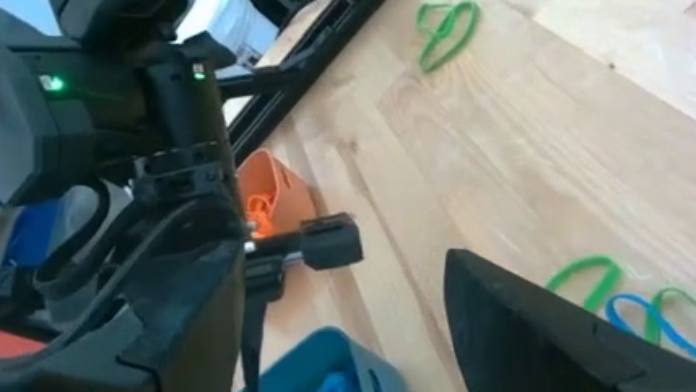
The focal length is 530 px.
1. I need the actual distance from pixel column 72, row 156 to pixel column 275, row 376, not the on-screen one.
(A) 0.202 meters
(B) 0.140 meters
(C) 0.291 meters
A
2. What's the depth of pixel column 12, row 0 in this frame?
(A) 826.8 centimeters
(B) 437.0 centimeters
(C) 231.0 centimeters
B
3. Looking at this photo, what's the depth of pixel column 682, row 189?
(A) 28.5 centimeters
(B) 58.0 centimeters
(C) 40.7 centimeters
A
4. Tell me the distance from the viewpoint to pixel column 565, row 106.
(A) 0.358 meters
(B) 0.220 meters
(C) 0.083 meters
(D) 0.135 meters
A
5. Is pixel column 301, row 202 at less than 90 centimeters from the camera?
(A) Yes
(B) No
A
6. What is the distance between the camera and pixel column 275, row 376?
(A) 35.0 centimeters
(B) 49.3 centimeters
A
